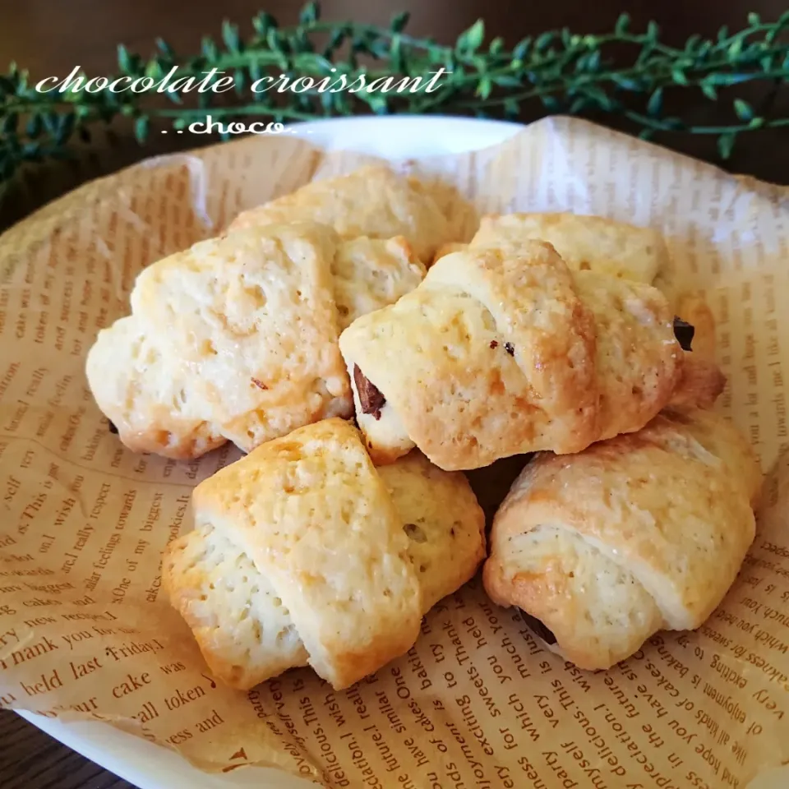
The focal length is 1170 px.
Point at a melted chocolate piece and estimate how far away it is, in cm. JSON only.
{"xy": [368, 394], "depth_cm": 27.2}
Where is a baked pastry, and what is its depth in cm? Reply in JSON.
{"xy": [509, 360], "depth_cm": 26.4}
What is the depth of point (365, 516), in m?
0.265
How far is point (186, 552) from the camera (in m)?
0.275
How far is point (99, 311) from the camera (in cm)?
35.4
